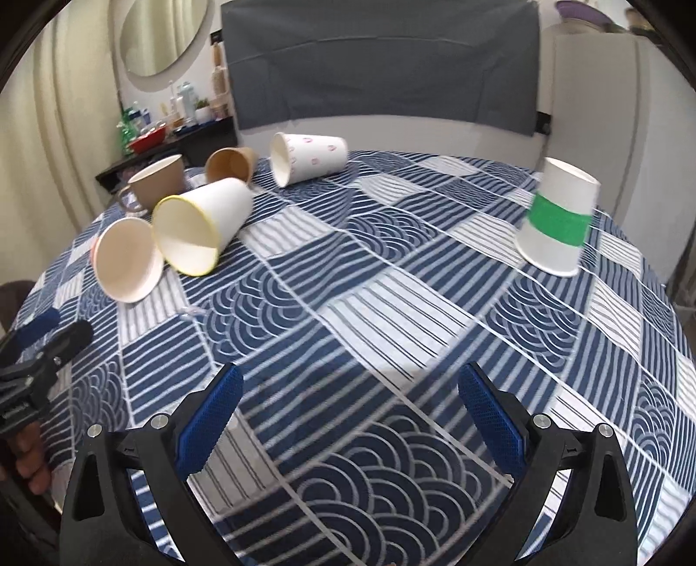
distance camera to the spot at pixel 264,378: 5.7 in
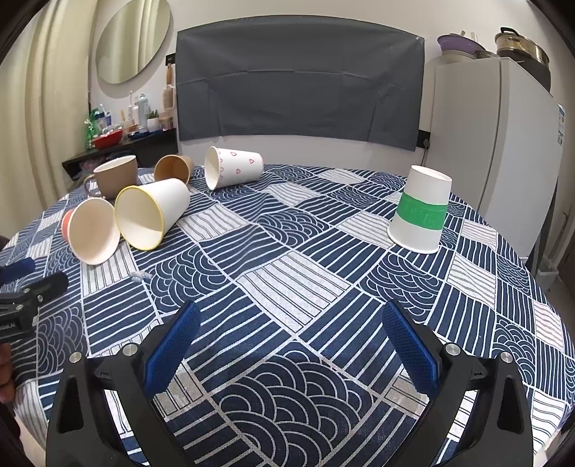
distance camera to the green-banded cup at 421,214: 8.8 in
